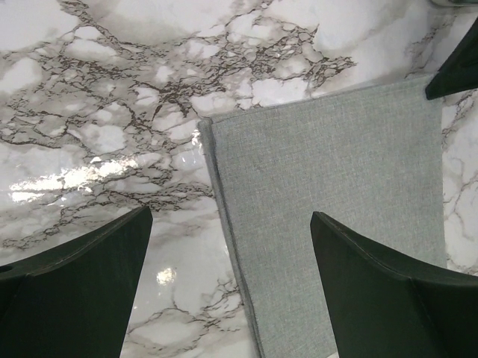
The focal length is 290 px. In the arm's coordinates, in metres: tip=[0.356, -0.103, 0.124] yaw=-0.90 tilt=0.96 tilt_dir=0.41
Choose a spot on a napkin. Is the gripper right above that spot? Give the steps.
Napkin: pixel (336, 171)
Spot straight below the gripper: (190, 209)
Gap right in the picture ≈ 0.150 m
Gap up in the picture ≈ 0.035 m
Picture right, in the arm's axes = (cos(yaw), sin(yaw)) = (cos(-0.90), sin(-0.90)) = (0.622, -0.783)
Picture up, in the arm's axes = (-sin(yaw), cos(yaw)) = (0.783, 0.622)
Move = gap right × picture right + gap up × picture up = 0.150 × (0.622, -0.783) + 0.035 × (0.783, 0.622) = (0.121, -0.096) m
Goal = tip + move = (0.356, -0.103) + (0.121, -0.096) = (0.477, -0.199) m
Distance to move = √(0.121² + (-0.096)²) = 0.154 m
Lined up (within 0.02 m)? 0.154 ≥ 0.02, so no
